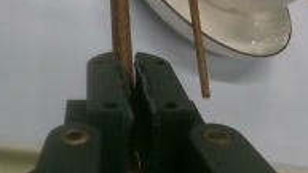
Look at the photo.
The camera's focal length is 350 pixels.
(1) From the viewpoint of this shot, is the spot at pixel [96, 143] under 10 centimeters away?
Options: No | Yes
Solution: Yes
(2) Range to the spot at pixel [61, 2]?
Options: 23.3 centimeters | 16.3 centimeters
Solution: 23.3 centimeters
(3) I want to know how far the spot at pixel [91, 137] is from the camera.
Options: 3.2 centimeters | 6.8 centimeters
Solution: 6.8 centimeters
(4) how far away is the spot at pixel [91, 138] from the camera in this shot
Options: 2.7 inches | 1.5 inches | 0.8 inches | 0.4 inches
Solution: 2.7 inches
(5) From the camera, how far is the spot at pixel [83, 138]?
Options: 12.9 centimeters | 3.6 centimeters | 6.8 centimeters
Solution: 6.8 centimeters
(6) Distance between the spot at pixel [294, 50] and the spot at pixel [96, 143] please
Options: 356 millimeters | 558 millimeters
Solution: 356 millimeters
